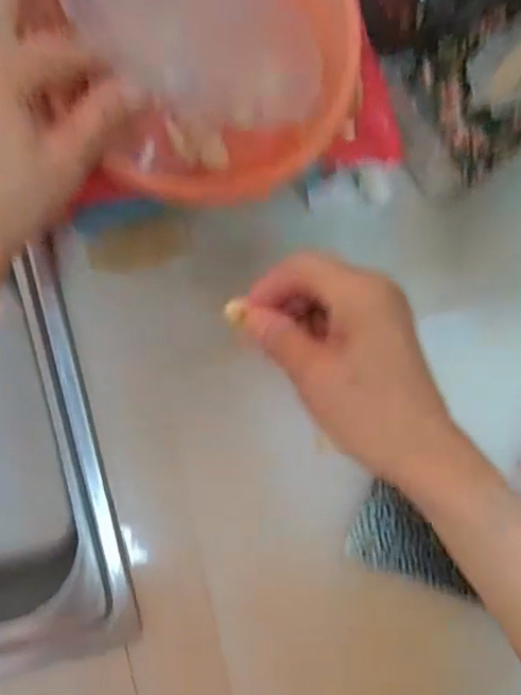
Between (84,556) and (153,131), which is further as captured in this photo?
(84,556)

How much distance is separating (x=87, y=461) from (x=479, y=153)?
1.134 feet

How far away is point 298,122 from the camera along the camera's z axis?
0.44 metres

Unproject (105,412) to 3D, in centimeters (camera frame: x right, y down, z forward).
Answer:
(-11.2, 4.8, 45.7)

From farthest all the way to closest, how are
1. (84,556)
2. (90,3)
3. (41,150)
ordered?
1. (84,556)
2. (90,3)
3. (41,150)

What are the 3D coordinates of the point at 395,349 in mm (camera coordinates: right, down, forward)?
(57, 3, 281)

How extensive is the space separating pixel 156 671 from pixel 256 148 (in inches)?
14.53

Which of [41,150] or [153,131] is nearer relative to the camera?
[41,150]

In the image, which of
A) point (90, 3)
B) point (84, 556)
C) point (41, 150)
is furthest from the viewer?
point (84, 556)

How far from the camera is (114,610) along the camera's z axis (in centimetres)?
44.0

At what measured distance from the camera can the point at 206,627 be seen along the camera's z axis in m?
0.45

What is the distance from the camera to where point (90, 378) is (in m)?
0.46

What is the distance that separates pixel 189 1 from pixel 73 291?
19.0 centimetres

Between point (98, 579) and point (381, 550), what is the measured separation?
211 mm

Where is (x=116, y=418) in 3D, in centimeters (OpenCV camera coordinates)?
(-10.5, 5.3, 45.8)

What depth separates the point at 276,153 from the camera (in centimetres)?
44.2

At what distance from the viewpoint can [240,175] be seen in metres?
0.44

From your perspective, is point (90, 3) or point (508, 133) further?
point (508, 133)

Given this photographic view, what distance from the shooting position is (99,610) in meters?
0.44

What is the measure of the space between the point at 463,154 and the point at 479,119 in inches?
0.92

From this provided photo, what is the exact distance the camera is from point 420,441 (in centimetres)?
27.0

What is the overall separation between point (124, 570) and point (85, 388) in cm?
13.5

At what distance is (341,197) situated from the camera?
50.3 centimetres
